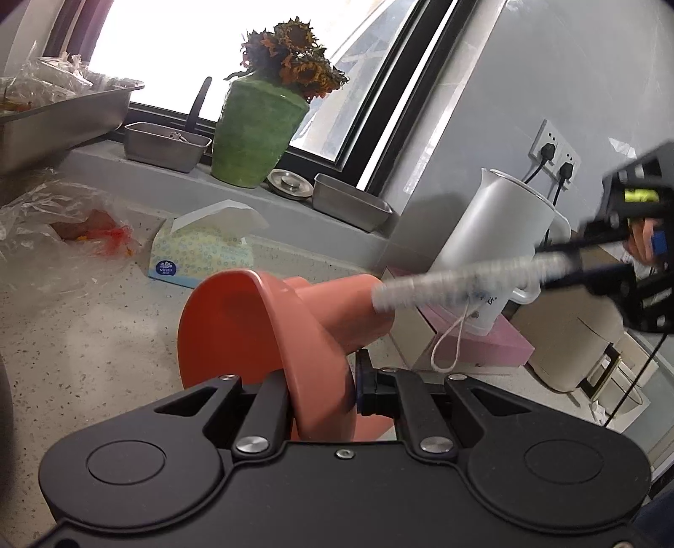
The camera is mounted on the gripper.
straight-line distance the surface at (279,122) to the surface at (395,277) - 0.29 meters
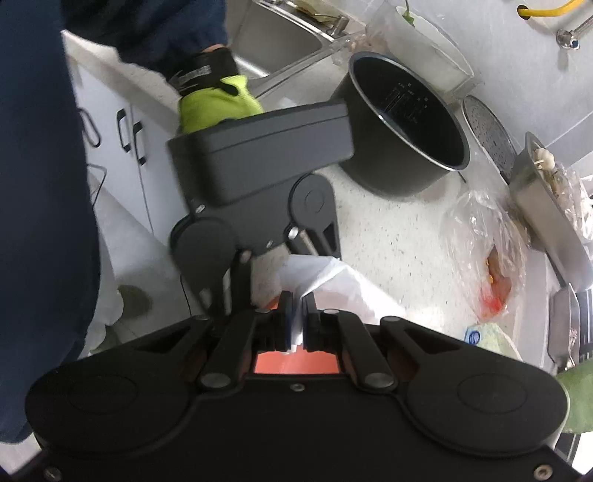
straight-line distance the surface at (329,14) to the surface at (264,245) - 0.67 meters
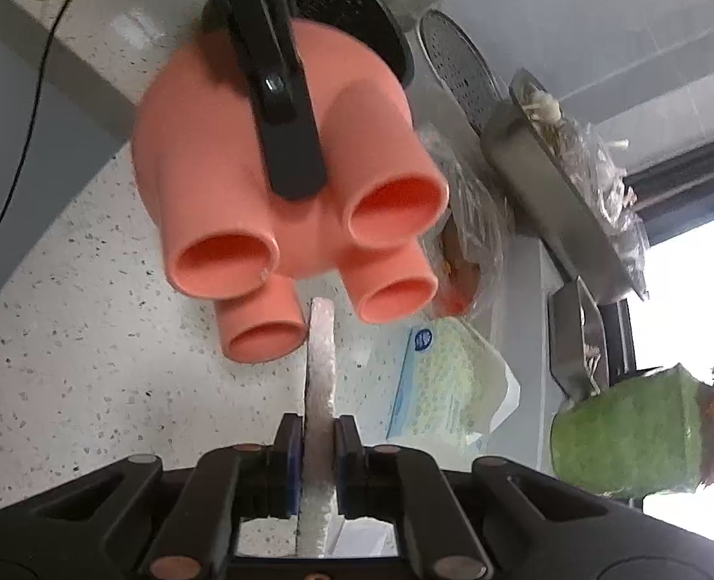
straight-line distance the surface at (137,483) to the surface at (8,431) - 0.18 meters
